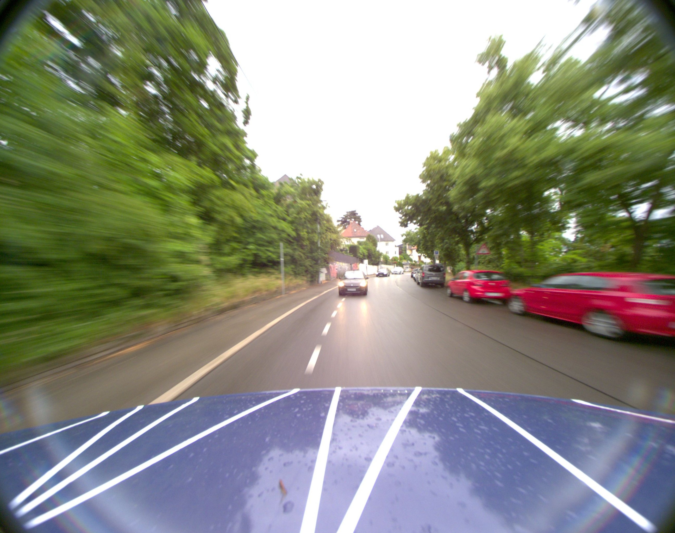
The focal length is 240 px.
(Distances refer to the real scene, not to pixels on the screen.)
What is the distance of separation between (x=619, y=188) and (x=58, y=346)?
12556 millimetres

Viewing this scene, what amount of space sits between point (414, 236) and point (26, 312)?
41.1 m

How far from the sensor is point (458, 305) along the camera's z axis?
10635 mm

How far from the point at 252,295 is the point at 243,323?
142 inches

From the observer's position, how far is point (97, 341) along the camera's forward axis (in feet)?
13.8

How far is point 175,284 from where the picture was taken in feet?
20.6

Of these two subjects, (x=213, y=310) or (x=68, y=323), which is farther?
(x=213, y=310)

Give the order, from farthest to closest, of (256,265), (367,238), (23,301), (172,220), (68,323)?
(367,238) > (256,265) > (172,220) > (68,323) > (23,301)

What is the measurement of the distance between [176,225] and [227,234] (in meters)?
3.07

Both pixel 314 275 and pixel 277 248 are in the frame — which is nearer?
pixel 277 248

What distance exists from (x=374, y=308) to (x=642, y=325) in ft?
23.4

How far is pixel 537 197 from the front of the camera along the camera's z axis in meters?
9.75

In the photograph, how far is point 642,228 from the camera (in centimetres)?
1212

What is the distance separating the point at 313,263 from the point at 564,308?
16.2 metres

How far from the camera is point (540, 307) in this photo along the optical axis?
6.69 metres

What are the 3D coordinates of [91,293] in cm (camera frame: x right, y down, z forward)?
(-453, 44, 435)

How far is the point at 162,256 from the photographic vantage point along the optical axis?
18.8 feet

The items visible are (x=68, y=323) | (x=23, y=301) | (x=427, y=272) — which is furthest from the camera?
(x=427, y=272)

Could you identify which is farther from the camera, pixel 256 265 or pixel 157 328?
pixel 256 265

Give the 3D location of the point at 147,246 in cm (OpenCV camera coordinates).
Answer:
(-405, -47, 502)

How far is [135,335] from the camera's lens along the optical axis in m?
4.70

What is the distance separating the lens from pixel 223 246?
11432mm

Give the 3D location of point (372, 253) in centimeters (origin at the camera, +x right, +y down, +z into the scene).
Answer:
(699, -333, 4923)
